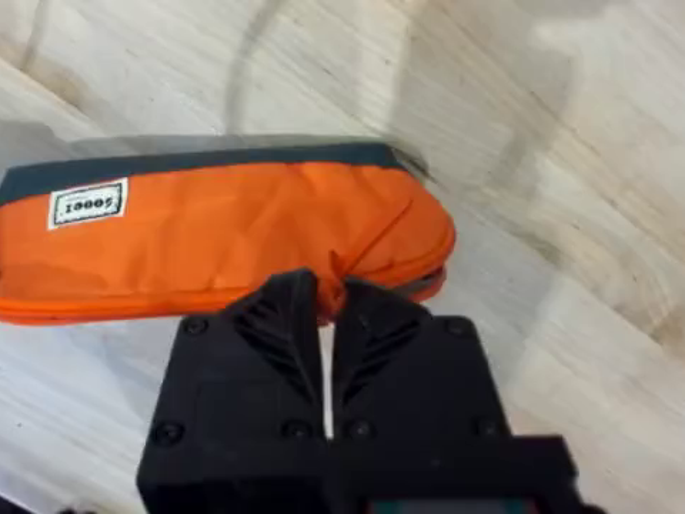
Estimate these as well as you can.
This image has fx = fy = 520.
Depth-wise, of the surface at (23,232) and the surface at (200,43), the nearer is the surface at (23,232).
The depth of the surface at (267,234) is 0.219 m.
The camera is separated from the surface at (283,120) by 0.288 m.
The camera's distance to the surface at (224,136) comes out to 0.294 m.
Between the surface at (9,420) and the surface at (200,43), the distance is 0.338 m.
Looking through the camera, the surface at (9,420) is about 0.409 m away.
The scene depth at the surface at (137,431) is 0.403 m.
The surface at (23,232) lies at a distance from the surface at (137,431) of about 0.222 m.
